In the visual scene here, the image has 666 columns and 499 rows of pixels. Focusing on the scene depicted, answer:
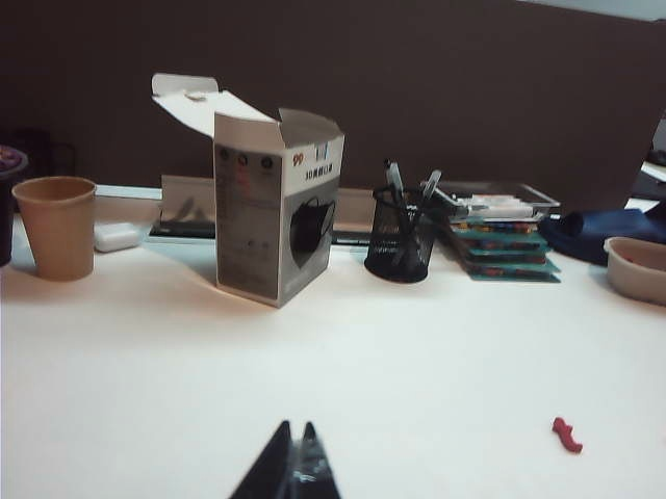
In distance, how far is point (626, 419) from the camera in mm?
404

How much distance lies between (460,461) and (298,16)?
567 millimetres

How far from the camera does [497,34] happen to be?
2.230ft

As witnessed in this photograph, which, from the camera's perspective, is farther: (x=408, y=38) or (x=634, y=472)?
(x=408, y=38)

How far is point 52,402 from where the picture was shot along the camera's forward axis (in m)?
0.348

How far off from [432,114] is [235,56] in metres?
0.298

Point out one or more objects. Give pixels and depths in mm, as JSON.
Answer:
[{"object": "paper cup", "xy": [56, 227], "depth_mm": 463}]

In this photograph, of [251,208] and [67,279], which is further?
[67,279]

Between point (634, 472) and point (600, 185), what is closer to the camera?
point (634, 472)

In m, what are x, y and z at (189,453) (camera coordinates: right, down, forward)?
(-0.103, 0.137, 0.321)

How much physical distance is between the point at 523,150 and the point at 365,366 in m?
0.518

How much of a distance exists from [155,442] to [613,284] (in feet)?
1.943

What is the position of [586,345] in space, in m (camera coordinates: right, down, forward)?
(0.259, 0.101, 0.504)

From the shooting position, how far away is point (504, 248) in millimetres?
648

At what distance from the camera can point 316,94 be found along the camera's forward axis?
0.683 m

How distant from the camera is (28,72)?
62.3 cm

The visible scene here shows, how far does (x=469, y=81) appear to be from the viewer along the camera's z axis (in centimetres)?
70.6

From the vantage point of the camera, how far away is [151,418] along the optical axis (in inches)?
13.60
